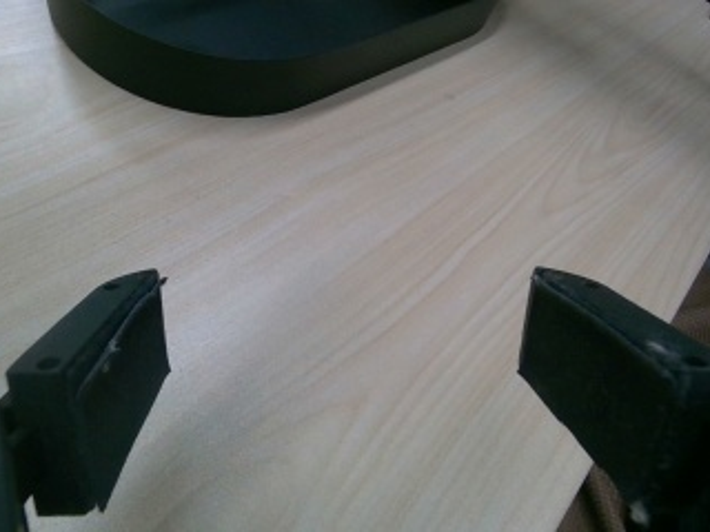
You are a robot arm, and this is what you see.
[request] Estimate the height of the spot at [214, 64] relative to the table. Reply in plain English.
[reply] It's 2.7 cm up.
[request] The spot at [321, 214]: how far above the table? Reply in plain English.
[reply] Its height is 0.0 cm.
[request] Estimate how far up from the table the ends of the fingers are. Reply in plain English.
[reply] The tips are 5.3 cm up.
